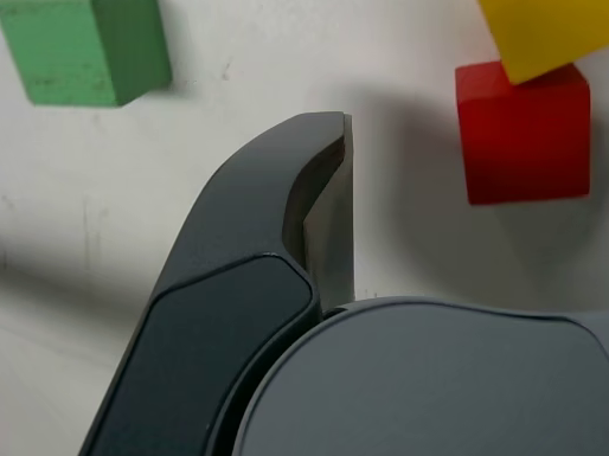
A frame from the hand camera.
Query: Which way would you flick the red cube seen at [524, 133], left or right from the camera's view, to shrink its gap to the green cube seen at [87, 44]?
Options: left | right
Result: left
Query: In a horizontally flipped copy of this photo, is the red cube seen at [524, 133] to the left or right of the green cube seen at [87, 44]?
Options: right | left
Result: left
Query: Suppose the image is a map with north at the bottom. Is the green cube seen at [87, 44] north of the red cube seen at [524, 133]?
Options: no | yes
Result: no
